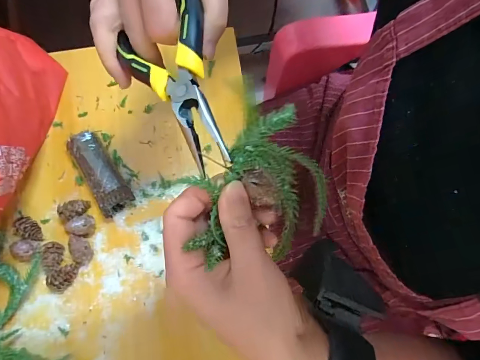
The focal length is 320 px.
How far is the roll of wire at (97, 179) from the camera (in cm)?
38.5
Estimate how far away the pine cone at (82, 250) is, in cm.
37.0
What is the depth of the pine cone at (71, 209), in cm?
37.8
